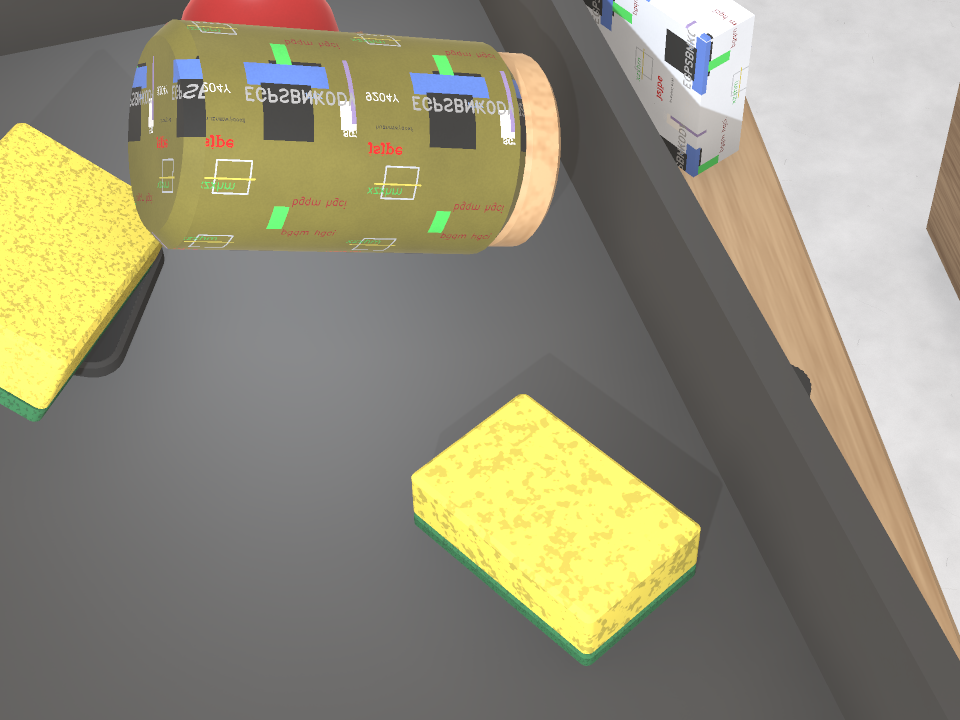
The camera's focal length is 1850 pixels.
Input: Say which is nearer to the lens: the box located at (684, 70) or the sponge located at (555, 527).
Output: sponge
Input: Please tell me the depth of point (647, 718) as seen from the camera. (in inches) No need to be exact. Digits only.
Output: 24
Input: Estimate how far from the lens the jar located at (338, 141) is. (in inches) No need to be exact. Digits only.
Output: 26
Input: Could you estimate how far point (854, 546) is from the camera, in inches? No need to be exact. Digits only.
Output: 22
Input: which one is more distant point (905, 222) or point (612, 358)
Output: point (905, 222)
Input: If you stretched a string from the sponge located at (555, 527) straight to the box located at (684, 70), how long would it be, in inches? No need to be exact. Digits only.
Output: 9
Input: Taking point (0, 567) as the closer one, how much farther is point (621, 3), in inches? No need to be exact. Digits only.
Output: 4
